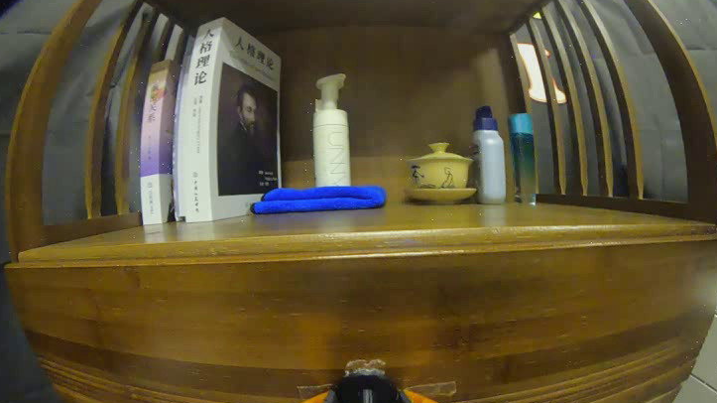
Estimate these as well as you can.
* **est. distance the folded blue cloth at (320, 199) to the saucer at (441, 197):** 13 cm
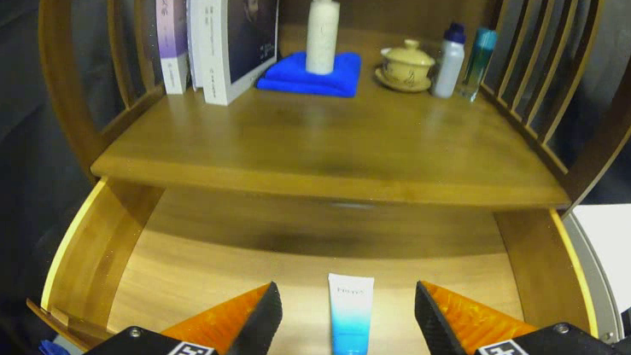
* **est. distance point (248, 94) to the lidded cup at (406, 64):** 22 cm
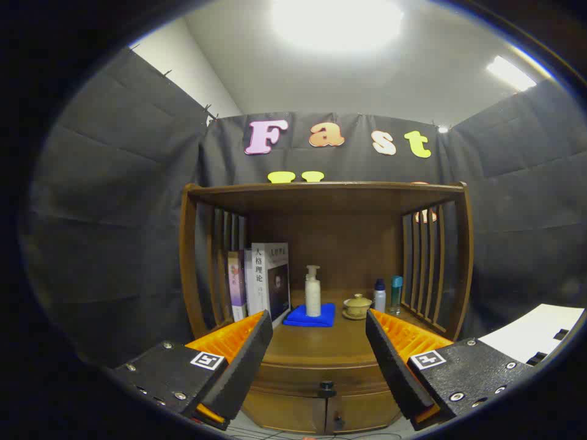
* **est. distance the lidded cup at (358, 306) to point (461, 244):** 32 cm
